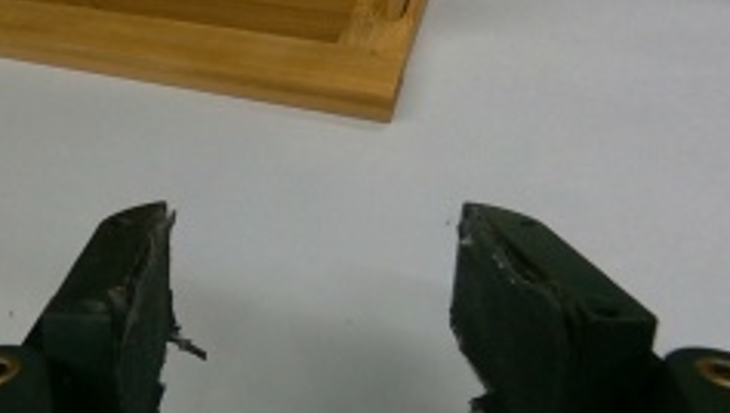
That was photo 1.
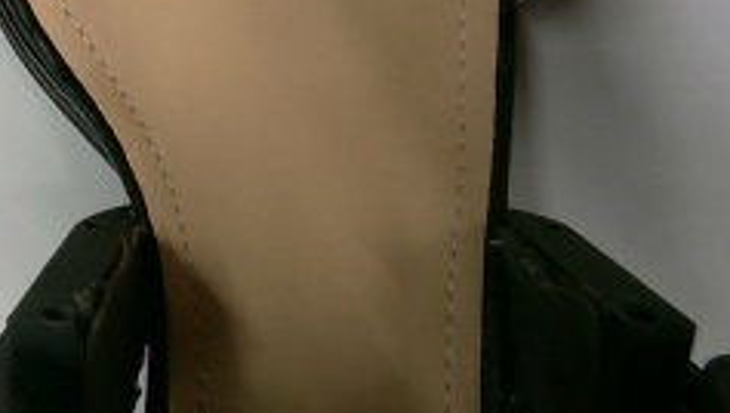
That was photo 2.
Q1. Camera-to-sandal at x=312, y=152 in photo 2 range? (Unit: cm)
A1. approximately 8.6 centimetres

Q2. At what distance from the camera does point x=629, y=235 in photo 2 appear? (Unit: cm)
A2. approximately 13.2 centimetres

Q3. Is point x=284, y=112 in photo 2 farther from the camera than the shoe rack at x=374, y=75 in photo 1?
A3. no

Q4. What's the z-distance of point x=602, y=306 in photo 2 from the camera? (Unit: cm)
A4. approximately 7.6 centimetres

